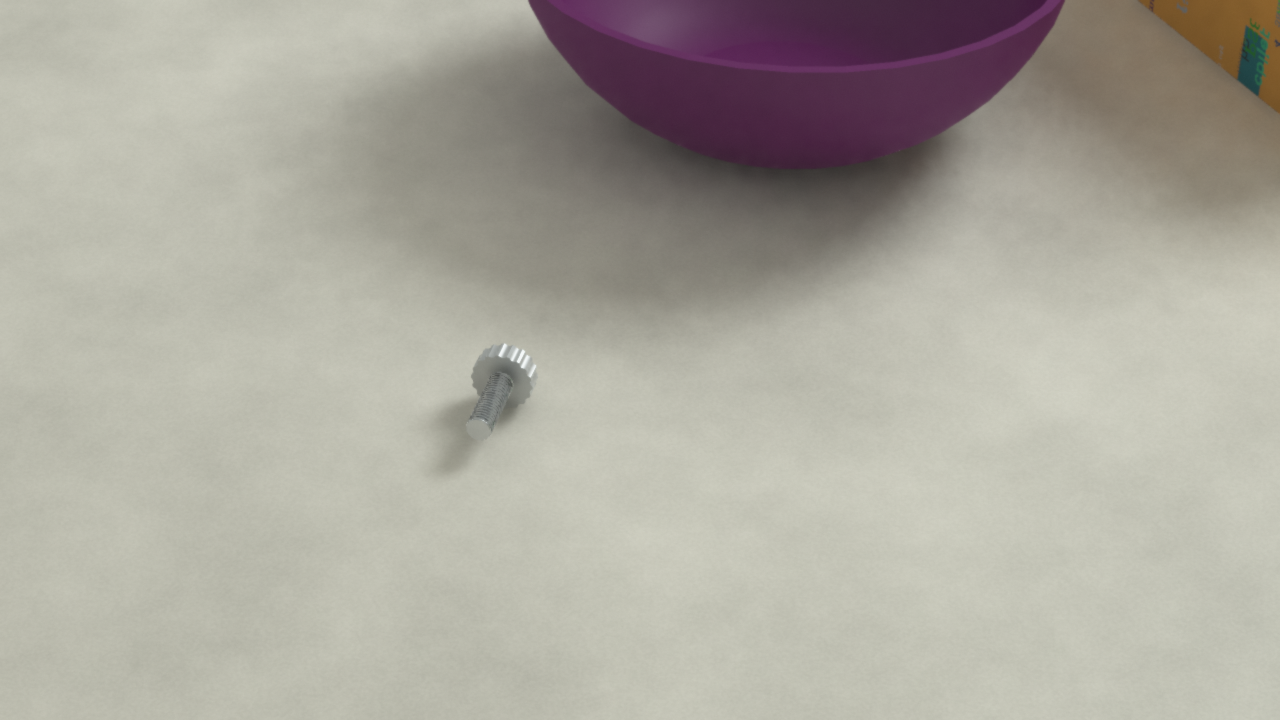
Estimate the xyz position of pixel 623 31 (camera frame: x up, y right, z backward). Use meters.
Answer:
(0.090, -0.004, -0.754)

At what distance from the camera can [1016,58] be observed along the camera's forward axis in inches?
26.94

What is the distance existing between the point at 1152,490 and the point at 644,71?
0.162m

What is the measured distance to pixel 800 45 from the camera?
0.765 m

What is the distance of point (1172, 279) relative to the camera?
0.677 m

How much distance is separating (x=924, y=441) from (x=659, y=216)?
0.366 feet

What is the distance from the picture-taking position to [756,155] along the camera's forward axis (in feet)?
2.265

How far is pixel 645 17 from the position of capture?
761 millimetres

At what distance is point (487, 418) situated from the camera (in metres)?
0.608

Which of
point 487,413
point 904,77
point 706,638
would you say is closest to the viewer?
point 706,638

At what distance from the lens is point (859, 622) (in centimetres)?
56.7

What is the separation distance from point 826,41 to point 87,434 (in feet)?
0.831

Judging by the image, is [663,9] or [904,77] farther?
[663,9]

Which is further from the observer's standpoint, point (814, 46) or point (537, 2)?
point (814, 46)

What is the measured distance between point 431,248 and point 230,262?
49 millimetres

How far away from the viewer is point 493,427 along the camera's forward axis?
0.610 meters

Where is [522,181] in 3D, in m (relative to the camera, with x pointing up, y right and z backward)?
(0.046, -0.030, -0.710)

